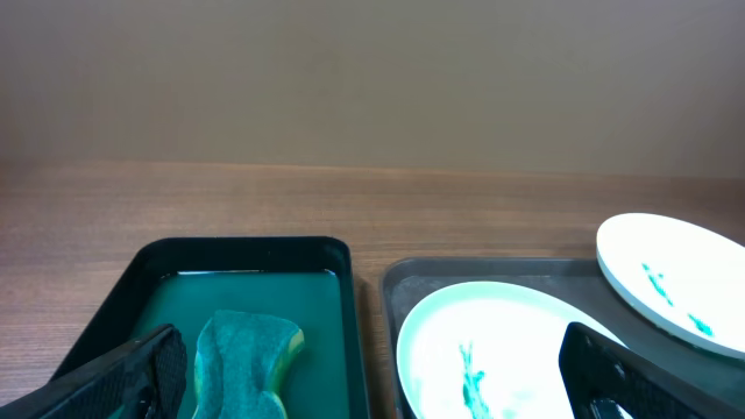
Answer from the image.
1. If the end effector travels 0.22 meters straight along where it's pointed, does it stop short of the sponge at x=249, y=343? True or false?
false
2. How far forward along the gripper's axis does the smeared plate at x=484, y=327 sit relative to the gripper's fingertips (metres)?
0.178
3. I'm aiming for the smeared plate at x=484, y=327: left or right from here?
right
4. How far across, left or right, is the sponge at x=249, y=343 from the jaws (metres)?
0.086 left
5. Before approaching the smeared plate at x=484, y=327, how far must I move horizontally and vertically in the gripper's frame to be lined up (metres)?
0.097 right, 0.163 down
